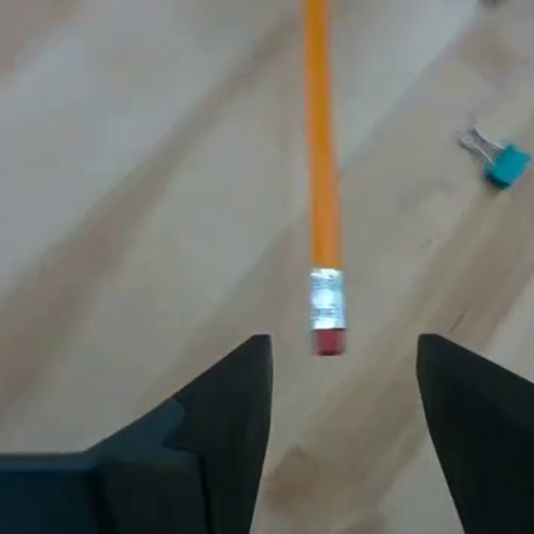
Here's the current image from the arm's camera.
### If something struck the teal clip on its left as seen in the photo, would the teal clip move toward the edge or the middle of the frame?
the edge

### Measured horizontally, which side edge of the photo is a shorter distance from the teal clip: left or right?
right

